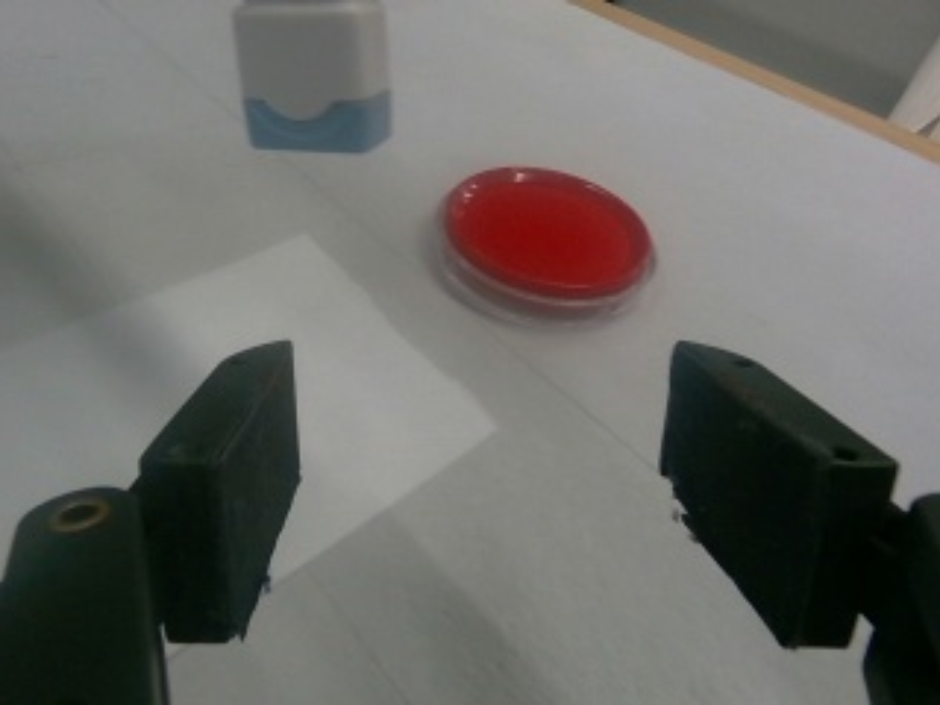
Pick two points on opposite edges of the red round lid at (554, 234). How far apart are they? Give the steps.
Actual span ≈ 7.2 cm
Opposite edges: (447, 216), (650, 250)
Apparent span = sqrt((650 - 447)^2 + (250 - 216)^2) = 206 px
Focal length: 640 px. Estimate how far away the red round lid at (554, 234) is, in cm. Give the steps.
Distance = focal length * actual span / apparent span = 640 * 7.2 / 206 = 22.4 cm
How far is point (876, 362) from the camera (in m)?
0.218
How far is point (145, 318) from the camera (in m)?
0.194
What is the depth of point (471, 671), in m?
0.134
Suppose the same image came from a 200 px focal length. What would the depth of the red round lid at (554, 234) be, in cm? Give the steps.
Distance = focal length * actual span / apparent span = 200 * 7.2 / 206 = 7.0 cm
